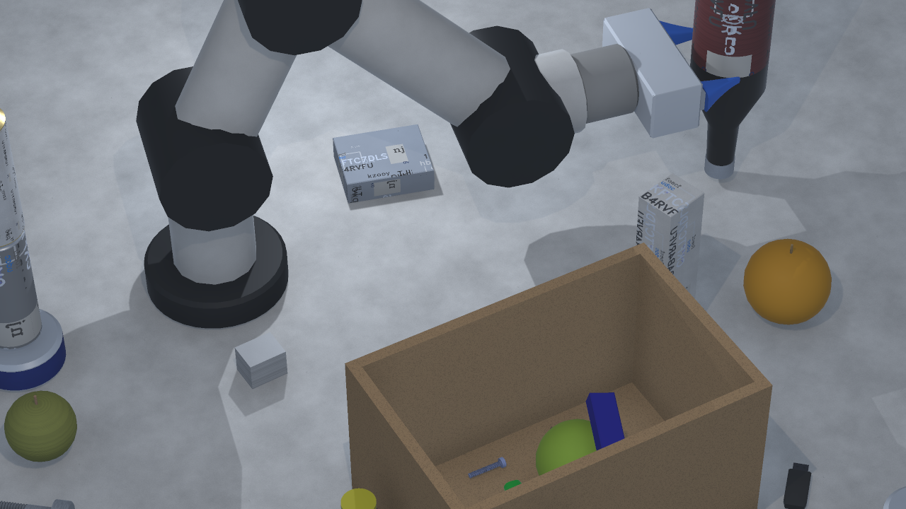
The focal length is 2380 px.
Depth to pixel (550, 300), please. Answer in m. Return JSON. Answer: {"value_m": 2.08}
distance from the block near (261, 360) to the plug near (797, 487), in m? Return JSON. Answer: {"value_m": 0.51}
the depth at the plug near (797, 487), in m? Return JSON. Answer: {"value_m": 2.12}
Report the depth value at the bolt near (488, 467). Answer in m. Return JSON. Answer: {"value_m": 2.14}
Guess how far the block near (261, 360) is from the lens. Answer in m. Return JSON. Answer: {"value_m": 2.21}
